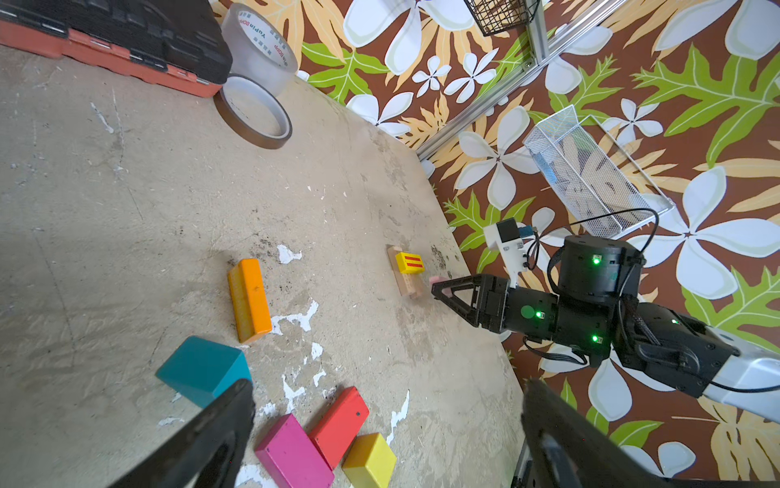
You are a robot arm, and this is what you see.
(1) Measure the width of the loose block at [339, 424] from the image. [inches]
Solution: 1.4 inches
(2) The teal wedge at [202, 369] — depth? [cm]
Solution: 17.8 centimeters
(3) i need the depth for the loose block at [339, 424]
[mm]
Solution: 238 millimeters
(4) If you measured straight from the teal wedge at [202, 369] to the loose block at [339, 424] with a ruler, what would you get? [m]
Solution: 0.122 meters
